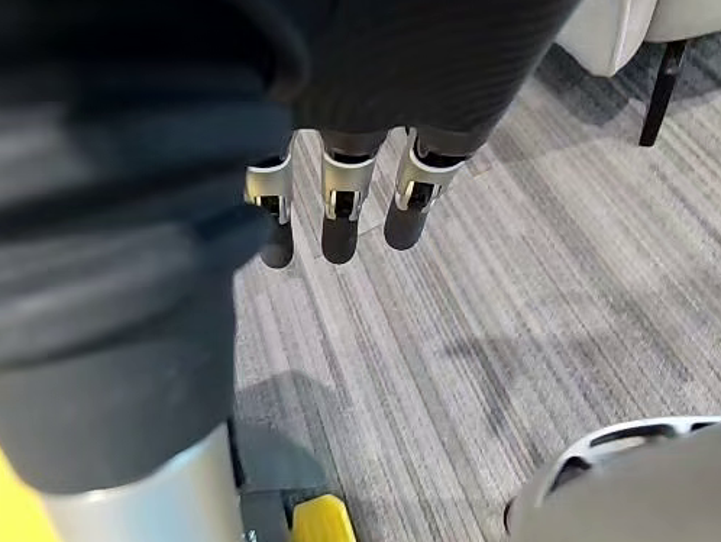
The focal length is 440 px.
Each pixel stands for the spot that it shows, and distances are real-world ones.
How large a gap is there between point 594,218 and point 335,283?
366mm

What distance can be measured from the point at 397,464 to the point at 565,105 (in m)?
0.57

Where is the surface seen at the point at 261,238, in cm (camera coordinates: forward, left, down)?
(6.5, 1.5, -0.5)

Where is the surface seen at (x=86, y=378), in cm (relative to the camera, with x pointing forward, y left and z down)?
(4.8, 3.2, 1.3)

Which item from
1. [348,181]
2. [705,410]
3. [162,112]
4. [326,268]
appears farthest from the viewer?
[326,268]

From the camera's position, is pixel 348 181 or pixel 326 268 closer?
pixel 348 181

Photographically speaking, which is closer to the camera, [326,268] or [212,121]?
[212,121]

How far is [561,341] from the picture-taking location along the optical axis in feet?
1.87

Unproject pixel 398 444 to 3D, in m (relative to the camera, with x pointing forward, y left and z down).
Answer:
(0.573, -0.049, 0.226)

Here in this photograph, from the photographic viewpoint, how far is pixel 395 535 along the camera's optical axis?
53.4cm

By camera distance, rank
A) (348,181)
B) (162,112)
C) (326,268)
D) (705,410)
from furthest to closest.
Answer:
(326,268) → (705,410) → (348,181) → (162,112)

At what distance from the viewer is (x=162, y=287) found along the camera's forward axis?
5.0 centimetres

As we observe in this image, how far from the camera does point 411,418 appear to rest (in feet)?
1.91

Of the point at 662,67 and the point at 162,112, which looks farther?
the point at 662,67

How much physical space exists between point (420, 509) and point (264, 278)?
1.359 ft

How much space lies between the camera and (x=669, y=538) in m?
0.13

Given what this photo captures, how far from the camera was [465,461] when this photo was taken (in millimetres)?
545

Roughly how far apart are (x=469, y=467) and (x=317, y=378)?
23.2 cm

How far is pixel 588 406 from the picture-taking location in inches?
21.04

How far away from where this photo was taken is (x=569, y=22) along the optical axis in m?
0.51

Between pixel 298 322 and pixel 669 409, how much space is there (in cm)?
47.3

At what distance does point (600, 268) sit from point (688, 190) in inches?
5.73

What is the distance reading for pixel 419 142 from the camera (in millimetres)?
121
